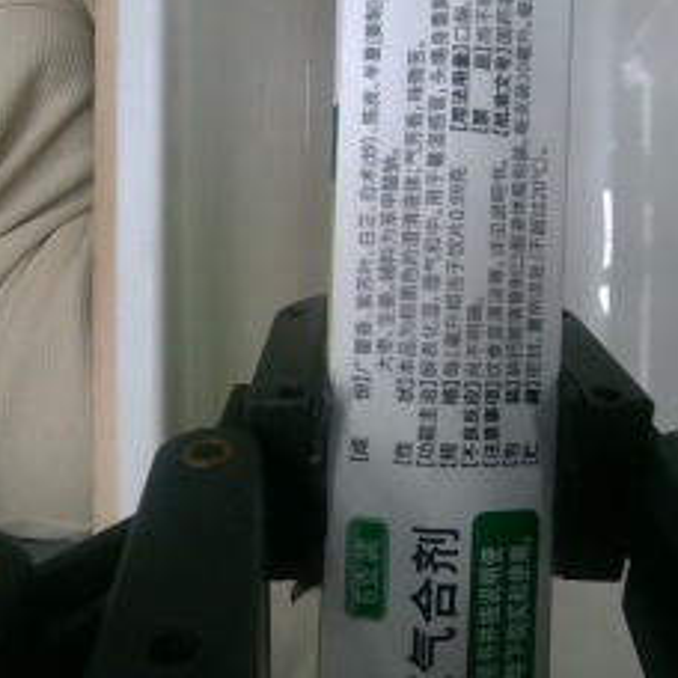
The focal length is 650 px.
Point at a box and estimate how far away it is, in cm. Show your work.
Location: (453, 188)
Opposite edges: (328, 318), (562, 324)
Span in pixels = sqrt((562 - 328)^2 + (324 - 318)^2) = 234 px
Real span: about 2.9 cm
Depth = focal length * real span / span in pixels = 650 * 2.9 / 234 = 8.1 cm
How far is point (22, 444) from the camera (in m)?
0.281
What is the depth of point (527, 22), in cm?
7.7
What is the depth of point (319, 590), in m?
0.083
